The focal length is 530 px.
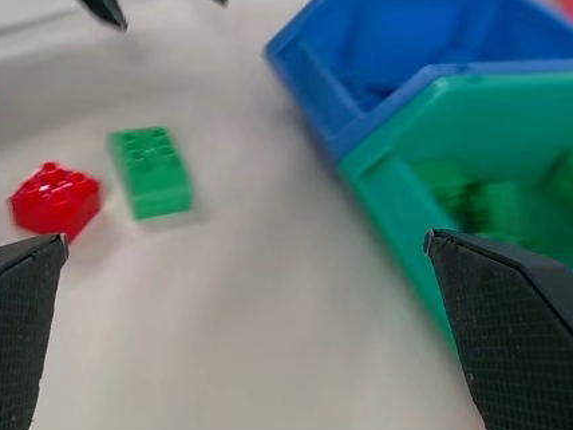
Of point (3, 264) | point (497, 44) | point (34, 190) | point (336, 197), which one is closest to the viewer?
point (3, 264)

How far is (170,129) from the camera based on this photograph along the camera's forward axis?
31.7 cm

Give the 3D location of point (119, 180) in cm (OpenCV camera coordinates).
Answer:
(-9.0, -1.9, 27.8)

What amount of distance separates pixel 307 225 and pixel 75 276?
0.116m

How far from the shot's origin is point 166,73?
361mm

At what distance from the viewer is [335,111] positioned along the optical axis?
0.942 ft

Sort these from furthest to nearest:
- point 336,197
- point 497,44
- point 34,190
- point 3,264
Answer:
point 497,44 > point 336,197 > point 34,190 > point 3,264

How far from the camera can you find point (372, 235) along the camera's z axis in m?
0.276

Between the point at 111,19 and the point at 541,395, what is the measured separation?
299mm

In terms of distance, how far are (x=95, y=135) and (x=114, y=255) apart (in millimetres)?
93

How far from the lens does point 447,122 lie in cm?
26.9

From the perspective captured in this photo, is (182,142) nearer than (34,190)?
No

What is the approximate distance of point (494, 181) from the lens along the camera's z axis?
1.045ft

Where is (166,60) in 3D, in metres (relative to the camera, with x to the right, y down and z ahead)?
(-0.086, -0.110, 0.371)

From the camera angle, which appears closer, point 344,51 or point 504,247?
point 504,247

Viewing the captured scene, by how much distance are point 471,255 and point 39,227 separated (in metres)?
0.201

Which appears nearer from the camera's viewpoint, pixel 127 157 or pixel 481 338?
pixel 481 338

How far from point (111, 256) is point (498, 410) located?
0.194 meters

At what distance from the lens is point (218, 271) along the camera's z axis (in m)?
0.246

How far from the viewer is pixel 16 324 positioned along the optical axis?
0.239 feet

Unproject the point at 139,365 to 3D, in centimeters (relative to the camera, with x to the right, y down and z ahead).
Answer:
(-5.8, 5.9, 20.4)

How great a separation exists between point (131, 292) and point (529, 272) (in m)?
0.183

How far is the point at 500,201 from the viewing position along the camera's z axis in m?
0.281
